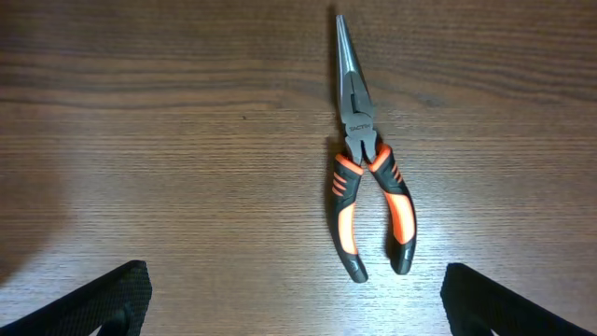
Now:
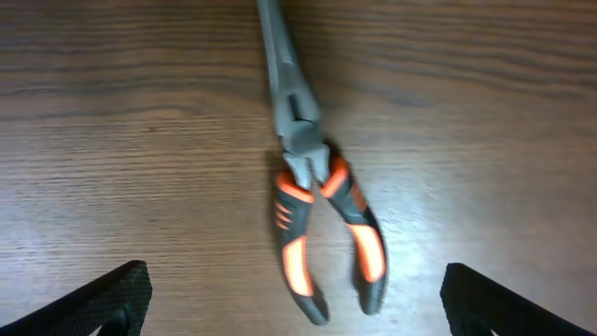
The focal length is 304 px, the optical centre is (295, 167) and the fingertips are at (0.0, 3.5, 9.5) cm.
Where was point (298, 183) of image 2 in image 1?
[353, 160]
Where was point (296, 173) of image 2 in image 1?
[352, 152]
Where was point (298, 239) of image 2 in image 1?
[349, 205]
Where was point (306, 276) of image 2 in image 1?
[353, 238]
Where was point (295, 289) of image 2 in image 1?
[344, 248]
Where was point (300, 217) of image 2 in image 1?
[353, 186]
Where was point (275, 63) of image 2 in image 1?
[342, 70]
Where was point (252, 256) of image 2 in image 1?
[308, 224]
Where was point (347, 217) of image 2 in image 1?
[387, 187]
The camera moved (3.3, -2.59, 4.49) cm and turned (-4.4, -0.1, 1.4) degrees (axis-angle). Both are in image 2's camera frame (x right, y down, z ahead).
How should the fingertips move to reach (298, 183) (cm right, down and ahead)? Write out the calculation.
In image 1: (353, 160)
Lens distortion: small
Without the rotation = (353, 160) rotated by (4.4, 0.1, -1.4) degrees = (353, 135)
Parallax in x = 353 − 298 = 55 px
Pixels from centre = 353 − 295 = 58 px
Depth = (focal length × move right − pixels from centre × move ahead) / parallax = (304 × 3.3 − 58 × 4.49) / 55 = (1003.2 − 260.42) / 55 = 742.78 / 55 = 13.5 cm
Right of the camera = (x − centre x) × depth / focal length = (298 − 295) × 13.5 / 304 = 0.1 cm
Down from the camera = (y − centre y) × depth / focal length = (183 − 167) × 13.5 / 304 = 0.7 cm
Offset = (right, down, depth) − fingertips = (0.1, 0.7, 13.5) − (0.0, 3.5, 9.5) = (0.1, -2.8, 4.0) cm
Would closing now pinch that exact spot? no
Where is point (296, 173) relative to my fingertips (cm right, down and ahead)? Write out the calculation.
In image 1: (352, 152)
Lens distortion: small
Without the rotation = (352, 152) rotated by (4.4, 0.1, -1.4) degrees = (352, 127)
Parallax in x = 352 − 296 = 56 px
Pixels from centre = 352 − 295 = 57 px
Depth = (focal length × move right − pixels from centre × move ahead) / parallax = (304 × 3.3 − 57 × 4.49) / 56 = (1003.2 − 255.93) / 56 = 747.27 / 56 = 13.3 cm
Right of the camera = (x − centre x) × depth / focal length = (296 − 295) × 13.3 / 304 = 0.0 cm
Down from the camera = (y − centre y) × depth / focal length = (173 − 167) × 13.3 / 304 = 0.3 cm
Offset = (right, down, depth) − fingertips = (0.0, 0.3, 13.3) − (0.0, 3.5, 9.5) = (0.0, -3.2, 3.8) cm
Would closing now pinch that exact spot? no
